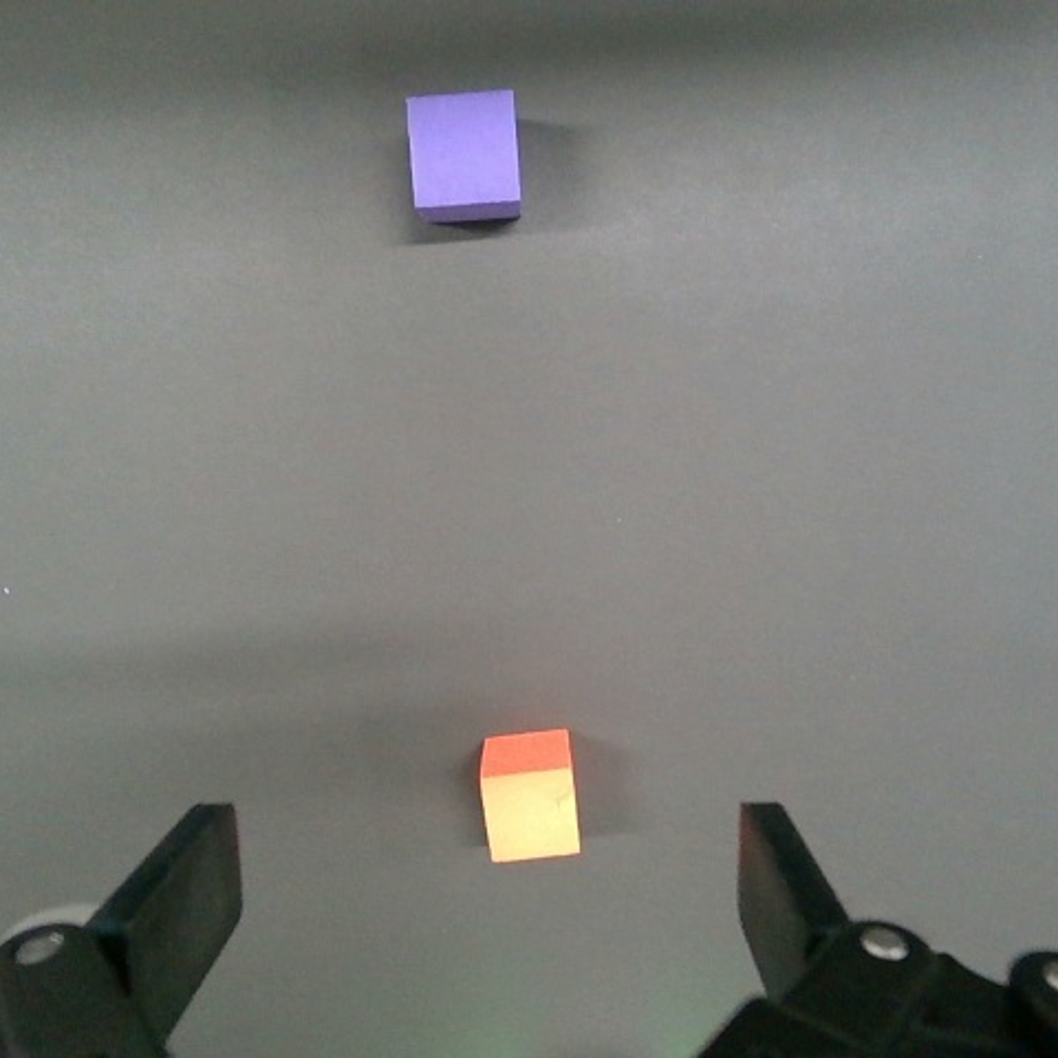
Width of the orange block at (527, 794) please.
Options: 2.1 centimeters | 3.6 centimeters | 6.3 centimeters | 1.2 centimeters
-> 6.3 centimeters
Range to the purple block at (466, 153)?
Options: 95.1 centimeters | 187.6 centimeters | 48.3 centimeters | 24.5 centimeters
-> 48.3 centimeters
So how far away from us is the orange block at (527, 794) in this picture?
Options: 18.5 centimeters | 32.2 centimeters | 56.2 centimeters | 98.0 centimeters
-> 56.2 centimeters
